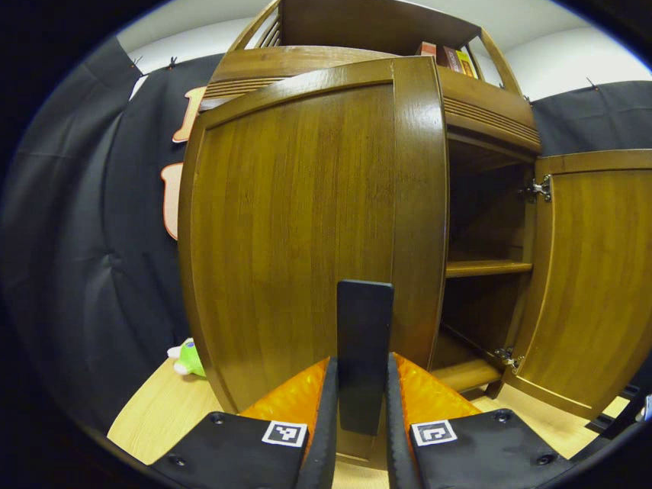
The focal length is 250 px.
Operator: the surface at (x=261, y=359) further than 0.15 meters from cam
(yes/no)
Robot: yes
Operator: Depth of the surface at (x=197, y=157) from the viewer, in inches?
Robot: around 9.4 inches
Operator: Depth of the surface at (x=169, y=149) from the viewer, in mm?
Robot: around 735 millimeters
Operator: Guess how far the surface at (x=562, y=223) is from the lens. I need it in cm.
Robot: around 24.7 centimeters
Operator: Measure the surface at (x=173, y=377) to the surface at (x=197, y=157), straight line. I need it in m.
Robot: around 0.667 meters
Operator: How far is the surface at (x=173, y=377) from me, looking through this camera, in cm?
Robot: around 50.0 centimeters
